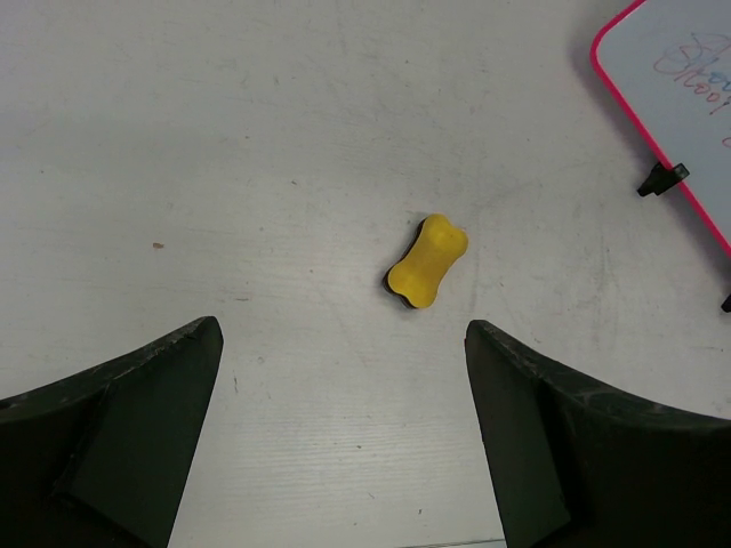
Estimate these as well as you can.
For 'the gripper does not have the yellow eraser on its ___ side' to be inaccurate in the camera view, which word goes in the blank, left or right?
right
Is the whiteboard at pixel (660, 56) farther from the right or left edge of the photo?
left
